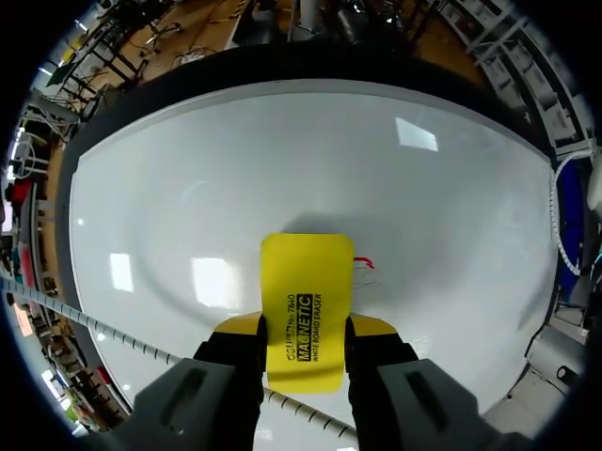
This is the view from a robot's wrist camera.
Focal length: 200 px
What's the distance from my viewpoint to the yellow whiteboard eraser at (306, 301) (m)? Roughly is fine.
0.09 m

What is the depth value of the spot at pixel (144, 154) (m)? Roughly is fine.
0.13 m

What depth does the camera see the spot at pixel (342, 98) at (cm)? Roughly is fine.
13 cm

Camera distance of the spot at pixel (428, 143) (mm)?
130 mm

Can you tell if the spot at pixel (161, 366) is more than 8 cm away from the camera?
Yes

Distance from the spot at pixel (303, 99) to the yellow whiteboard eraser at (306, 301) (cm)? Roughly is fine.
14 cm

